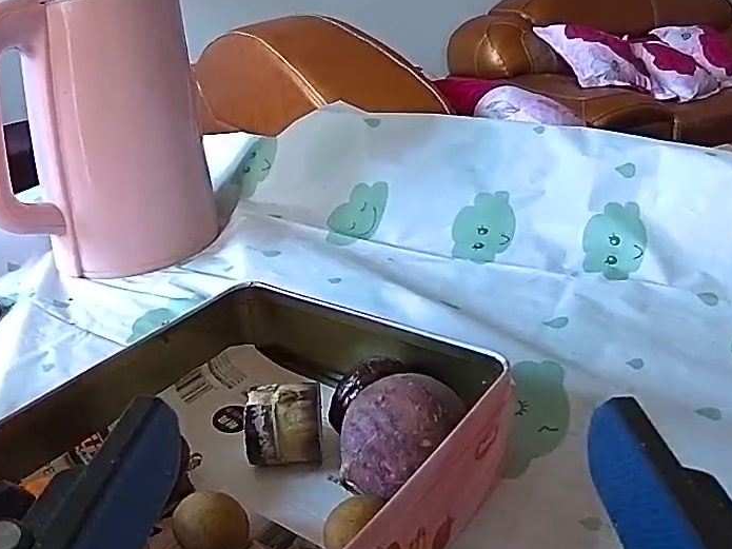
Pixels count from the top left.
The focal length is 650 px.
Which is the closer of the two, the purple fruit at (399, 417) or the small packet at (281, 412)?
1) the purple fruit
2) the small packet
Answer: 1) the purple fruit
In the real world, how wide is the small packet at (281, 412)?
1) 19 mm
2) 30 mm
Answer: 2) 30 mm
